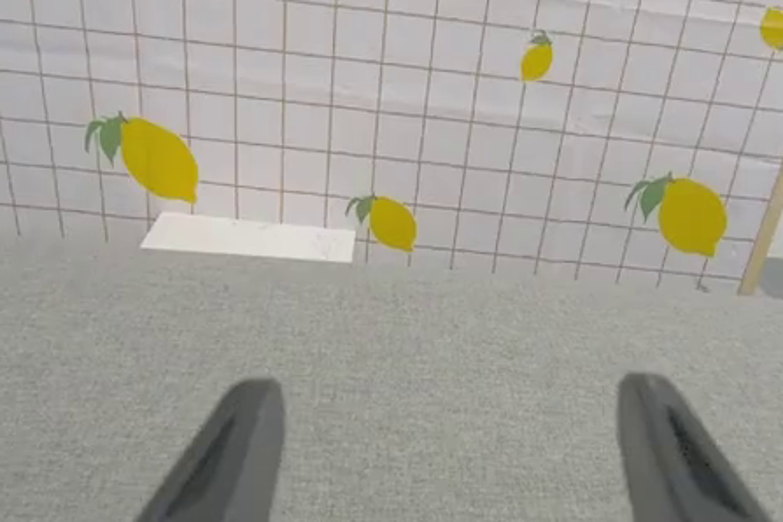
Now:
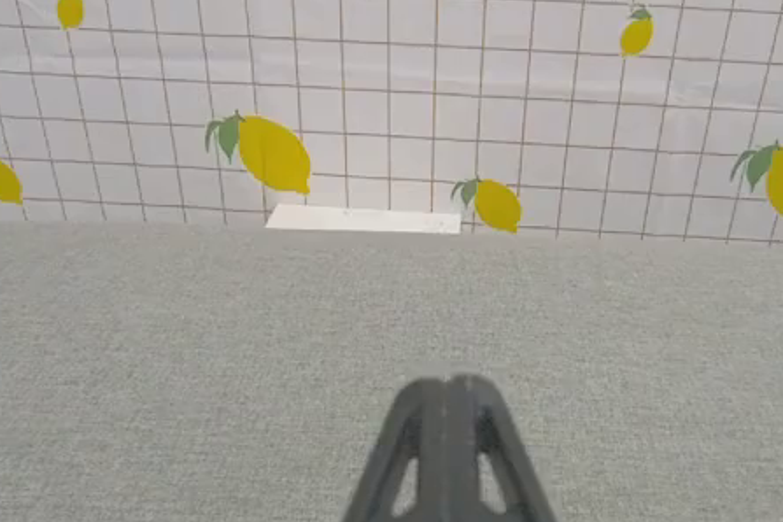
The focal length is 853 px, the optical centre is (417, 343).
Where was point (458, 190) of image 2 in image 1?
[353, 205]
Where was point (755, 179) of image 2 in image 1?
[648, 210]
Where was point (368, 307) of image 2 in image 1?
[233, 345]
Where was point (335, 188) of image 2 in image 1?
[224, 198]
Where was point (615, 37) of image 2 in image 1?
[515, 61]
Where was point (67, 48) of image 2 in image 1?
out of view
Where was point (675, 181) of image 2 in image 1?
[571, 207]
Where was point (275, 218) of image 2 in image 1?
[157, 228]
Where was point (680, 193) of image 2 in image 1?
[575, 220]
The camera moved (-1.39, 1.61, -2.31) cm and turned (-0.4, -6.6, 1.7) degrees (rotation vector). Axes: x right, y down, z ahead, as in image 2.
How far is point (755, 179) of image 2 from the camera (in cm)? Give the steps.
Same point in image 1: (648, 210)
Lens distortion: small
With the camera's turn undone = (648, 210) rotated by (0.4, 6.6, -1.7) degrees = (753, 190)
Shift in y = 190 - 179 = 11 px
Pixels from centre = 190 - 343 = -153 px
Depth = (focal length · move down - pixels from centre · move ahead) / shift = (853 · 1.61 - (-153) · (-2.31)) / 11 = (1373.33 - 353.43) / 11 = 1019.9 / 11 = 92.7 cm
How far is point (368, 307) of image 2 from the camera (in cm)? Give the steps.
Same point in image 1: (233, 345)
Lens distortion: small
With the camera's turn undone = (233, 345) rotated by (0.4, 6.6, -1.7) degrees = (334, 343)
Shift in y = 343 - 307 = 36 px
Pixels from centre = 343 - 343 = 0 px
Depth = (focal length · move down - pixels from centre · move ahead) / shift = (853 · 1.61 - 0 · (-2.31)) / 36 = (1373.33 - 0) / 36 = 1373.33 / 36 = 38.1 cm
